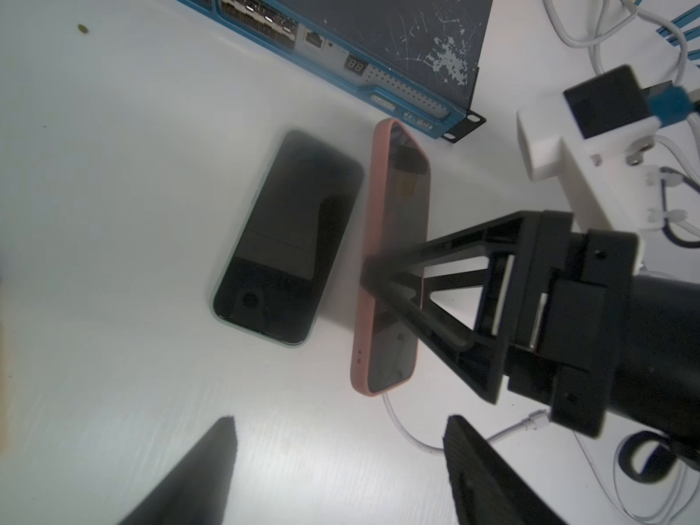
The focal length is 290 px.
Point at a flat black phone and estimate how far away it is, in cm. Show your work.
Pixel: (288, 241)
Endpoints: (254, 332), (328, 143)
Size in pixels = √((328 − 254)² + (332 − 143)²) = 203 px
Real size ≈ 14.8 cm
Depth = focal length × real size ÷ size in pixels = 290 × 14.8 ÷ 203 = 21.1 cm
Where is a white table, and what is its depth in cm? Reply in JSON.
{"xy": [102, 182], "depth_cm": 19.3}
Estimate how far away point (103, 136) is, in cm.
19.7
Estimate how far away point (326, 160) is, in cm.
23.5
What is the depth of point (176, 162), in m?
0.21
